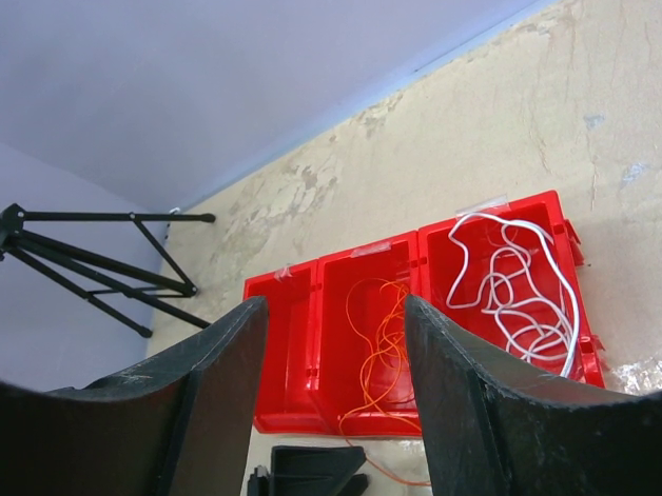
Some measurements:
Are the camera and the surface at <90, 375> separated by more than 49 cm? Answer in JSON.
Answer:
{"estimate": true}
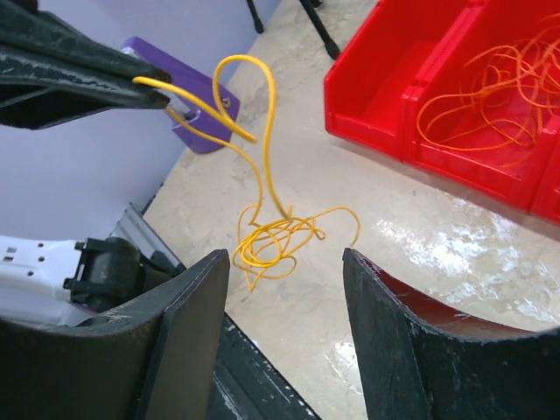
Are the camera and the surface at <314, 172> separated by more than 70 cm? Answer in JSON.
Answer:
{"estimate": false}
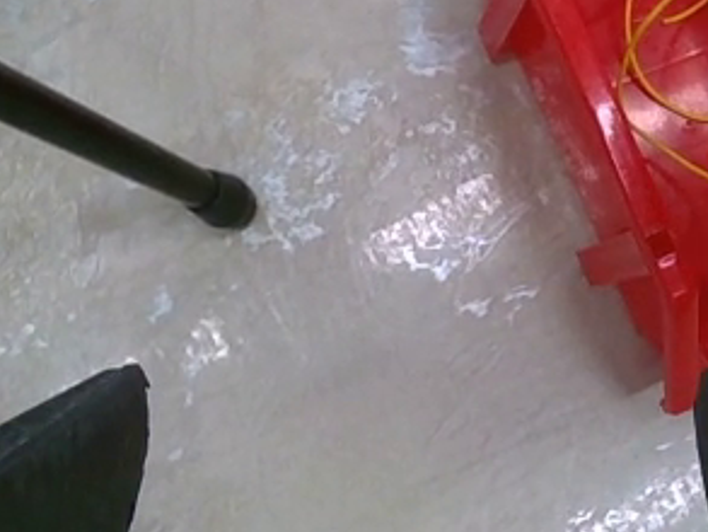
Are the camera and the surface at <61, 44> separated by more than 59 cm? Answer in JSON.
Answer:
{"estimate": false}
